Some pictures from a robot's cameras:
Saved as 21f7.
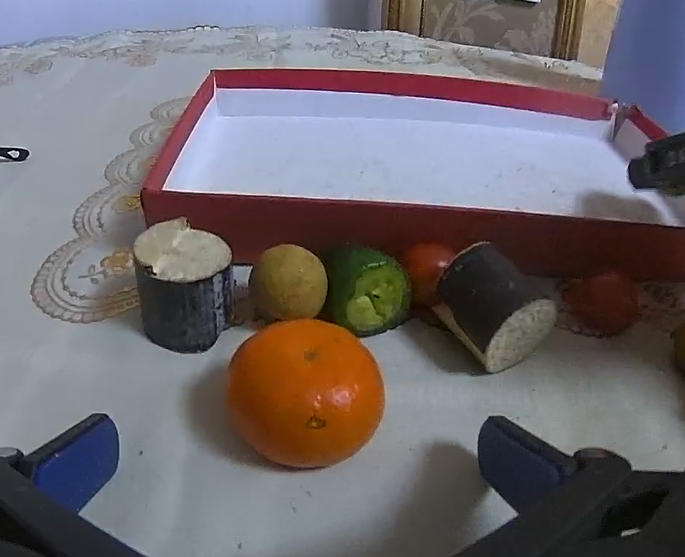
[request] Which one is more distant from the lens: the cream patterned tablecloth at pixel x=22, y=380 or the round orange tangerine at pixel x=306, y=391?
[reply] The cream patterned tablecloth.
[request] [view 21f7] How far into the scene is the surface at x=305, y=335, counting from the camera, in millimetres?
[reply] 149 millimetres.
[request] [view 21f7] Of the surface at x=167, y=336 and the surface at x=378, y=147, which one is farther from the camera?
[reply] The surface at x=378, y=147.
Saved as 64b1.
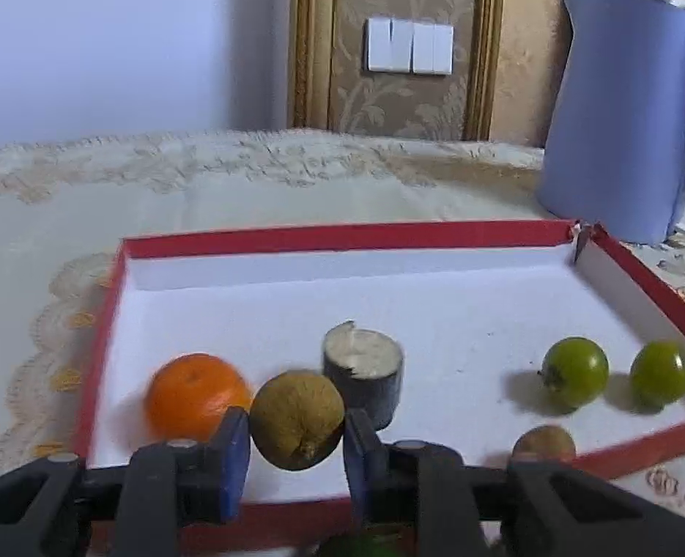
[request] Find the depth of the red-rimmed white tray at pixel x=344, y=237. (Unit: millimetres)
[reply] 326 millimetres.
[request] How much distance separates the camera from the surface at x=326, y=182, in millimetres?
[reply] 494 millimetres.
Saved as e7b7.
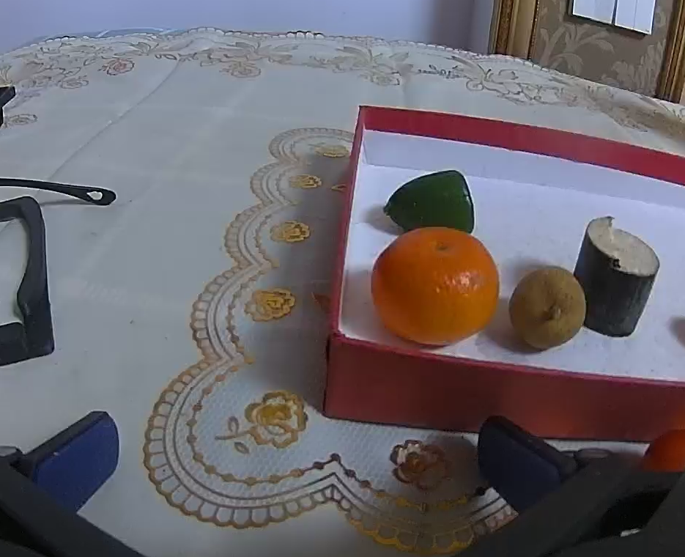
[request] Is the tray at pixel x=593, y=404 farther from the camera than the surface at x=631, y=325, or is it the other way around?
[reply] The surface at x=631, y=325.
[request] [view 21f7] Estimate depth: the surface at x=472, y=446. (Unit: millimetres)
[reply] 160 millimetres.
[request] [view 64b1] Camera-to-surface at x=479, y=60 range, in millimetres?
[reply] 944 millimetres.
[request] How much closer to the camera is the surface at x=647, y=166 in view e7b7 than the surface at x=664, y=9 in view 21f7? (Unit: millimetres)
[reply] 104 millimetres.
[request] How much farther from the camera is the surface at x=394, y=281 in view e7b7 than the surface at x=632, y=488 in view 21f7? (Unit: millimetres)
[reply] 95 millimetres.
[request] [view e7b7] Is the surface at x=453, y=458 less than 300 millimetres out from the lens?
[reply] Yes.
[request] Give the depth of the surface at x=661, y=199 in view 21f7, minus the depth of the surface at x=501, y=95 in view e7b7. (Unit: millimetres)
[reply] -131 millimetres.
